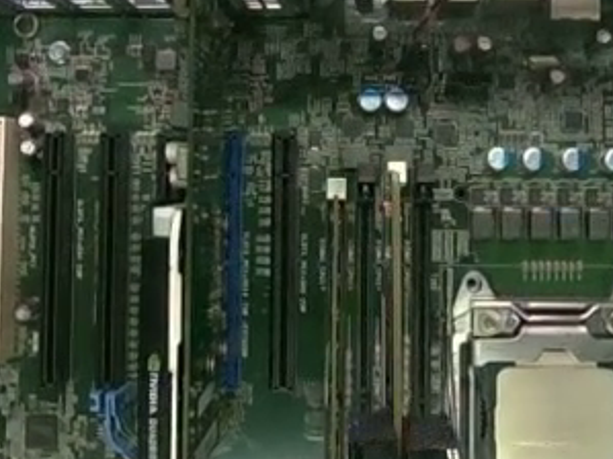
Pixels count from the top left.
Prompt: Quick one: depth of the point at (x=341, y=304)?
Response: 29.4 cm.

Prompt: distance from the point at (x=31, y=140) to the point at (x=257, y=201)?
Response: 8.2 cm.

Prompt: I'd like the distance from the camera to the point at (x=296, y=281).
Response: 29.3 cm.

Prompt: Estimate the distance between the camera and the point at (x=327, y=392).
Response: 29.6 cm.

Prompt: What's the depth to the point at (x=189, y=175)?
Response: 22.3 cm.

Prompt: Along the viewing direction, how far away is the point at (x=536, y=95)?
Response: 28.7 cm.

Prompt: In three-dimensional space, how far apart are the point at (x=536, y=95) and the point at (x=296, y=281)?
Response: 10.9 cm.

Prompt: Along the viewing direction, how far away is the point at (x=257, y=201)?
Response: 29.5 cm.

